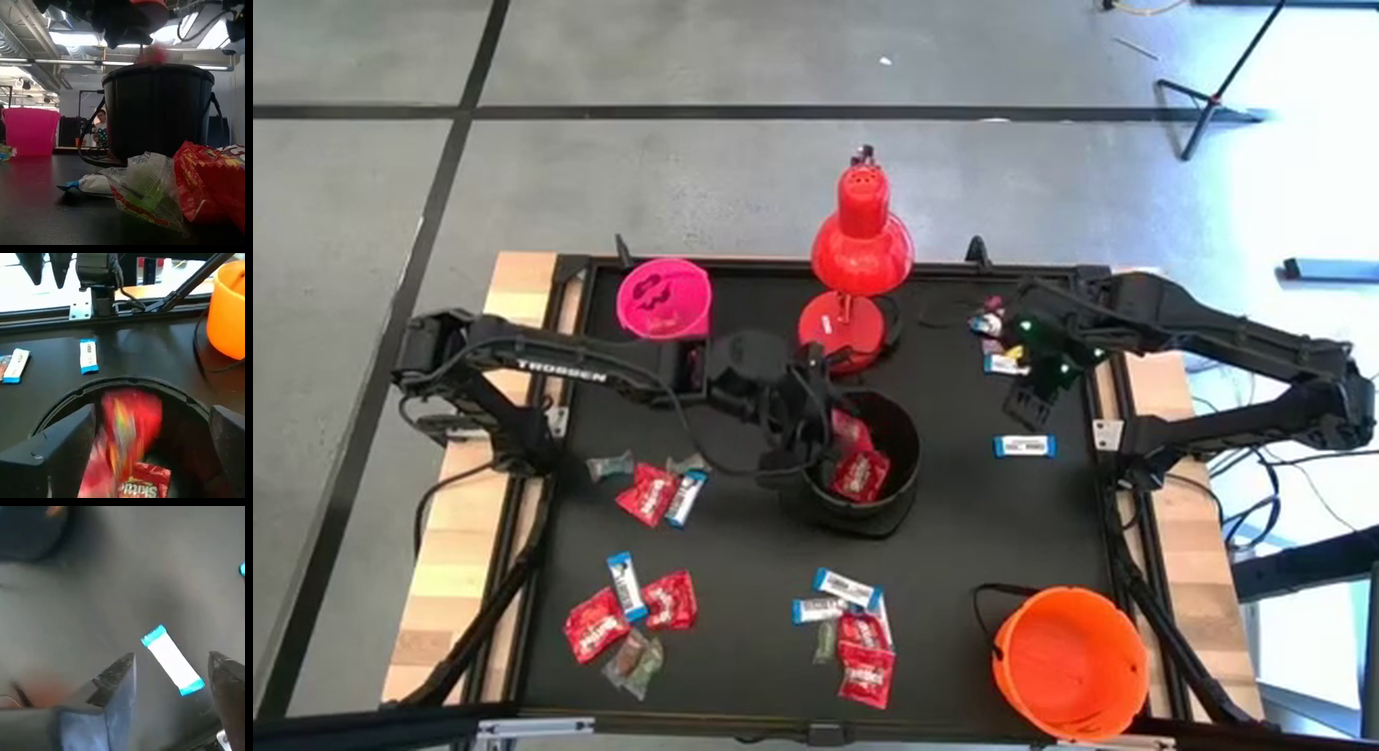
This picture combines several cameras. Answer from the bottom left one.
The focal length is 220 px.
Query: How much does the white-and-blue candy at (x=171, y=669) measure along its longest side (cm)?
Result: 9.7
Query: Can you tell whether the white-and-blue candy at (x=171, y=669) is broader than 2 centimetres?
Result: yes
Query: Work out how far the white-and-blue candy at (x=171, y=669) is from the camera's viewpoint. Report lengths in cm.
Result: 28.6
